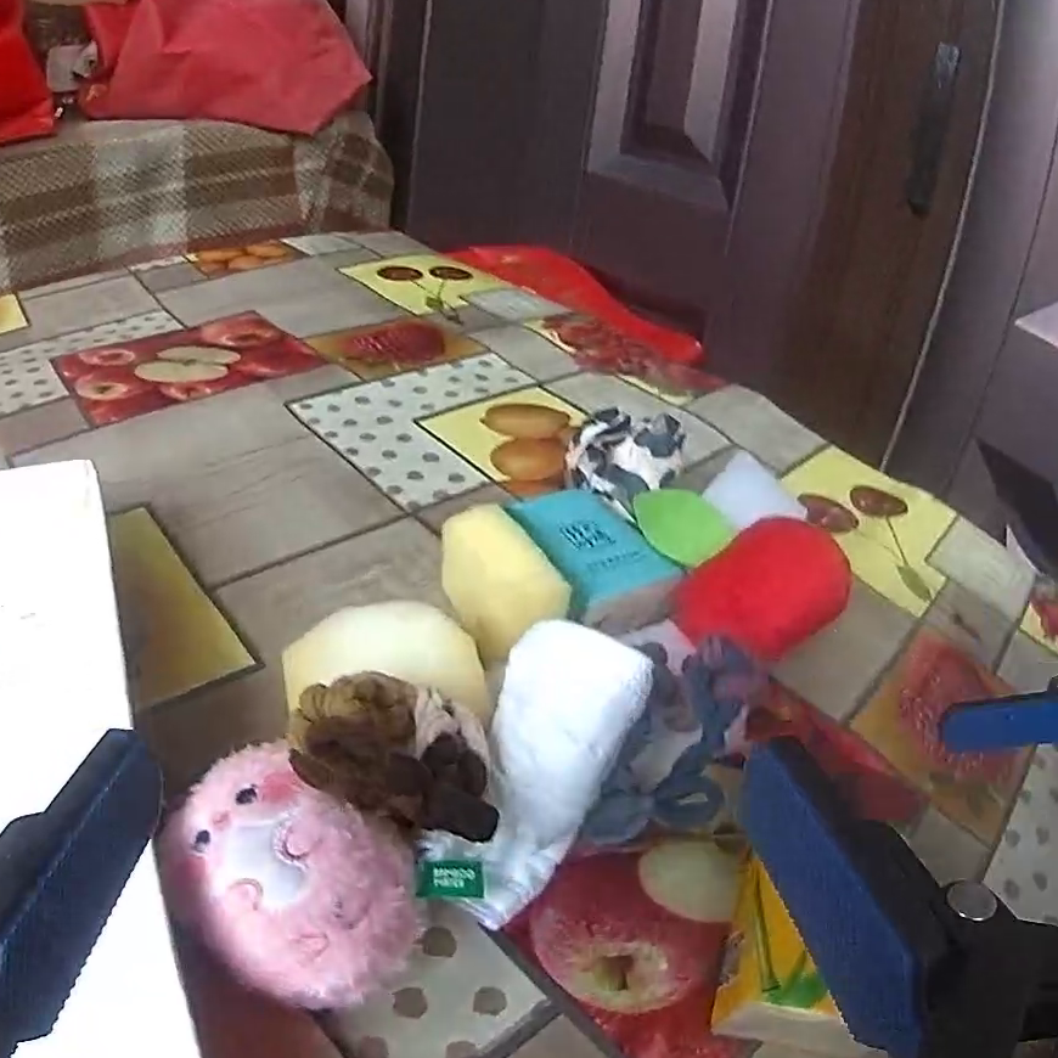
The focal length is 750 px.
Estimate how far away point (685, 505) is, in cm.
31.4
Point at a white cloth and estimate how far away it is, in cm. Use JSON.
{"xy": [567, 724], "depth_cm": 18.6}
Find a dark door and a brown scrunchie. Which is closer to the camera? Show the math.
Dark door: pixel (701, 55), depth ≈ 65.7 cm
Brown scrunchie: pixel (393, 742), depth ≈ 17.0 cm
Depths: 17.0 < 65.7
Closer: brown scrunchie
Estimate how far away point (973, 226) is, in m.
0.50
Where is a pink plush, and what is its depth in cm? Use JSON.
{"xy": [296, 888], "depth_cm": 15.4}
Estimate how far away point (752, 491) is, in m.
0.34
